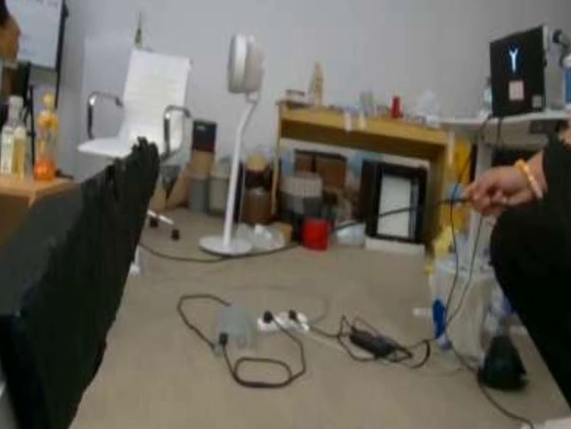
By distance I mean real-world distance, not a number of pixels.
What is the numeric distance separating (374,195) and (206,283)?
69.94 inches

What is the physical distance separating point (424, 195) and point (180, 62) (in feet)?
6.61

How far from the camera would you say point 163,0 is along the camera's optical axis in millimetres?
4337

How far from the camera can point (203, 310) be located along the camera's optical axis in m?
2.03

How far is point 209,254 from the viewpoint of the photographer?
2.83 m

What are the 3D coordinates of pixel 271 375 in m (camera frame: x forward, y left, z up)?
(1.574, 0.039, -0.387)

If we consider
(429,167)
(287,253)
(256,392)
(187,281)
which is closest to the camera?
(256,392)

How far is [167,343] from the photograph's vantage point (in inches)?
67.52

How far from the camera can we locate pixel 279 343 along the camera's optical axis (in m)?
1.81

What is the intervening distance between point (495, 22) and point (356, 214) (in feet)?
7.40

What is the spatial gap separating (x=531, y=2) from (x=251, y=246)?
371.5cm

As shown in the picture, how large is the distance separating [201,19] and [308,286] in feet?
8.68

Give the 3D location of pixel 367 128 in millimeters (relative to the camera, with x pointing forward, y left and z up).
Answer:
(3647, -656, 509)

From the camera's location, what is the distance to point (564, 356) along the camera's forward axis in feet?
2.84

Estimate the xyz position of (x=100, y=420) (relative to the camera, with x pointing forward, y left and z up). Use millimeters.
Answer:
(1261, 460, -387)

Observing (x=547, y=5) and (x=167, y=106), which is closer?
(x=167, y=106)

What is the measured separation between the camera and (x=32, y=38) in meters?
4.17

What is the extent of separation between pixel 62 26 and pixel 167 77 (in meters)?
1.69

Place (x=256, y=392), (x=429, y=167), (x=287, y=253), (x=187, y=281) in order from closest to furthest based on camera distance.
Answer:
1. (x=256, y=392)
2. (x=187, y=281)
3. (x=287, y=253)
4. (x=429, y=167)

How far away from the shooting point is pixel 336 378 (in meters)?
1.61

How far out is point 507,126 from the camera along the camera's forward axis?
5.997ft

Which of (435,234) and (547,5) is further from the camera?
(547,5)
